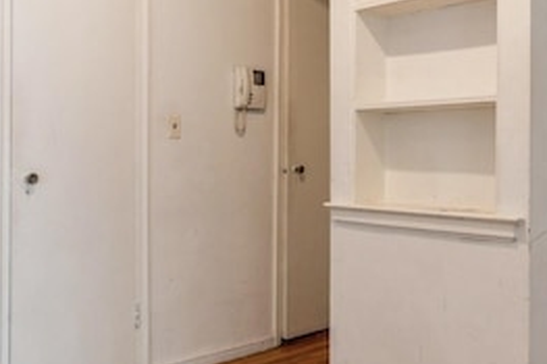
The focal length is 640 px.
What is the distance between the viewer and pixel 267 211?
3568mm

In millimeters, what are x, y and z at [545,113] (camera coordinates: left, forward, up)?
(-805, 1949, 201)

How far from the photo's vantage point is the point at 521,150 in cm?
189

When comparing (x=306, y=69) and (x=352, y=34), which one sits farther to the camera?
(x=306, y=69)

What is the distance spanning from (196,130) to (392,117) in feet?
3.70

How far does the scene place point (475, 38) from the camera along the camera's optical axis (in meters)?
2.23

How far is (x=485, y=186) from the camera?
2203 mm

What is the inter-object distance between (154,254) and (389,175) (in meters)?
1.24

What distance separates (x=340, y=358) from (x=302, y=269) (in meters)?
1.36

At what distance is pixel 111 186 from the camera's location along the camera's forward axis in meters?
2.92

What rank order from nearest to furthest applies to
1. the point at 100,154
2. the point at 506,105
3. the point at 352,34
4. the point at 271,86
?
1. the point at 506,105
2. the point at 352,34
3. the point at 100,154
4. the point at 271,86

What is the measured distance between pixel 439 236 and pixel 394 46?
30.6 inches

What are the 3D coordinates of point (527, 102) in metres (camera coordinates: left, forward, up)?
(-0.73, 1.89, 0.22)

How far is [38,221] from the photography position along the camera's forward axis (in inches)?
105

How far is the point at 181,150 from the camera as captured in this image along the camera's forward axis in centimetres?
317

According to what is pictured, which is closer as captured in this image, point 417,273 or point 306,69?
point 417,273

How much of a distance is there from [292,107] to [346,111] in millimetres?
1348

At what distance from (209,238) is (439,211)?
59.2 inches

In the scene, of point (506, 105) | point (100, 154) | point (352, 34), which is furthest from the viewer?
point (100, 154)

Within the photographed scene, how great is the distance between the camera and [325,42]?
3.87 metres

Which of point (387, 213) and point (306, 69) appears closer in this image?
point (387, 213)

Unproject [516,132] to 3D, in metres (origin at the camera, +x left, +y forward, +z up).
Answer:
(-0.70, 1.90, 0.14)

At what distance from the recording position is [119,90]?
9.63 feet
